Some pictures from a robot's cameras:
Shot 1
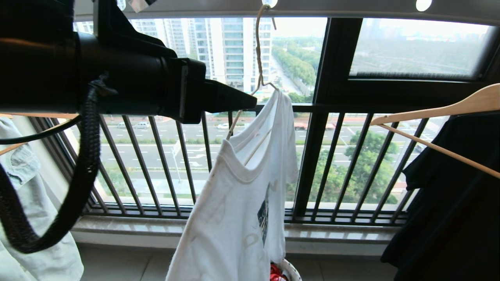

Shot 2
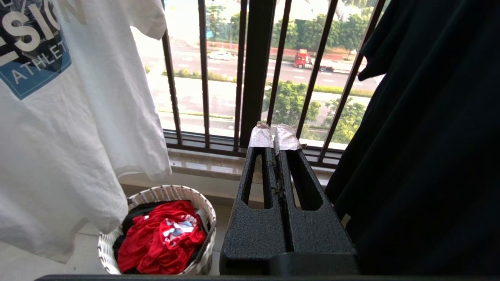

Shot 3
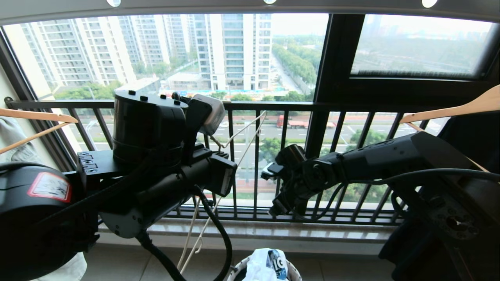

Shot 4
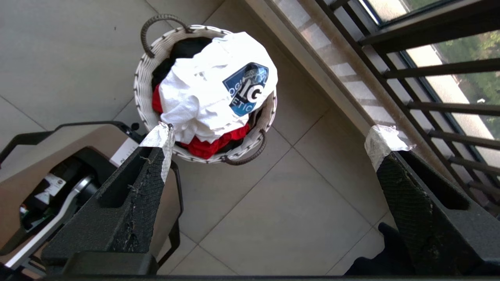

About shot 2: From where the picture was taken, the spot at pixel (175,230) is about 81.5 centimeters away.
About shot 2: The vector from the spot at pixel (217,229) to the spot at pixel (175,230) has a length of 48.6 centimeters.
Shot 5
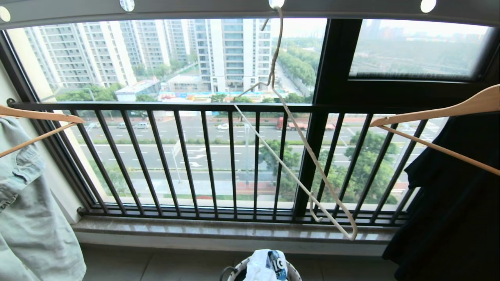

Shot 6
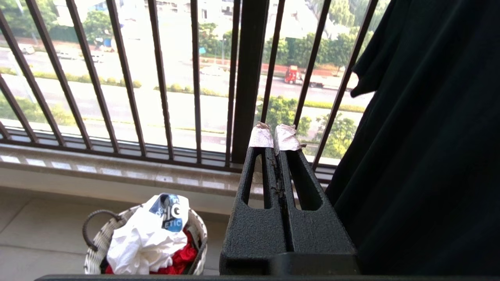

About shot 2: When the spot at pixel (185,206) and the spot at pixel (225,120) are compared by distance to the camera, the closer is the spot at pixel (185,206).
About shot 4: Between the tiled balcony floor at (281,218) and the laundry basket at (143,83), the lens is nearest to the laundry basket.
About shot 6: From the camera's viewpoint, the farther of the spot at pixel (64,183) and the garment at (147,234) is the spot at pixel (64,183).
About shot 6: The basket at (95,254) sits 85.7 centimeters from the camera.
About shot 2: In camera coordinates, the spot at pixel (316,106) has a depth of 95.7 centimeters.
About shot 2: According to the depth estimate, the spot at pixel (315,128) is 104.1 centimeters from the camera.
